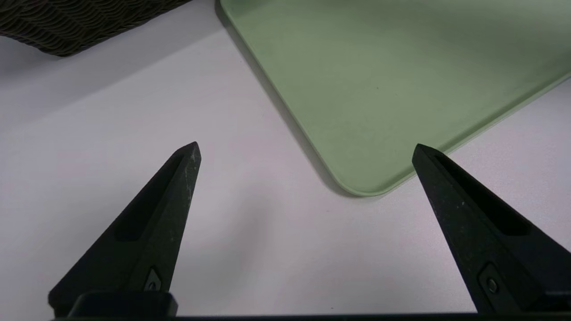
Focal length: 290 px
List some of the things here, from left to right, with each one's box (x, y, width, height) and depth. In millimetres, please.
1. black wicker basket: [0, 0, 190, 57], 245 mm
2. green tray: [221, 0, 350, 196], 280 mm

